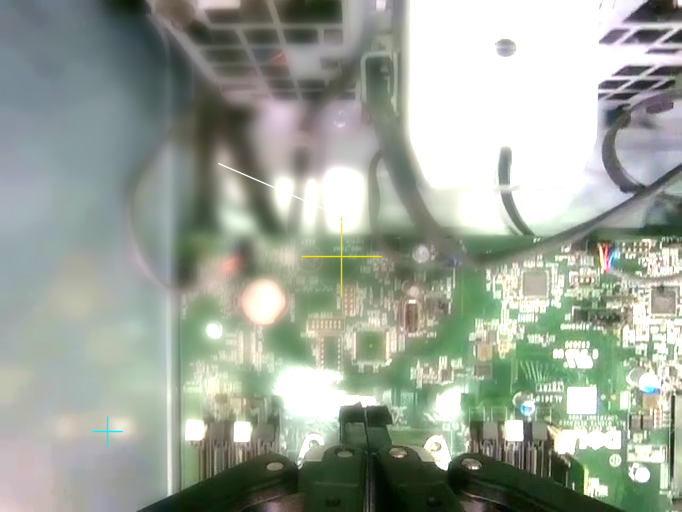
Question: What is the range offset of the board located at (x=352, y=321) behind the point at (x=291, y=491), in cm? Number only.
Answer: 9.0

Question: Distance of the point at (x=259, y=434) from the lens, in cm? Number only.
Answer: 17.9

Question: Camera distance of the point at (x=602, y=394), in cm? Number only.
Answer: 19.2

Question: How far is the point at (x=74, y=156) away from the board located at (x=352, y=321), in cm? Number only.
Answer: 12.5

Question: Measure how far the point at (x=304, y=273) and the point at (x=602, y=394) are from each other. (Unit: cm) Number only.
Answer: 14.9

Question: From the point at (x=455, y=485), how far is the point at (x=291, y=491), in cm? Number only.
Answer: 4.3

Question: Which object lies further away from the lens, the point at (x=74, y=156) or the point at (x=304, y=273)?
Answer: point at (x=304, y=273)

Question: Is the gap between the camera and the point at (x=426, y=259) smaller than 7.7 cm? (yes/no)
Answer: No

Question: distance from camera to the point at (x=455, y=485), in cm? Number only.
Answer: 10.9

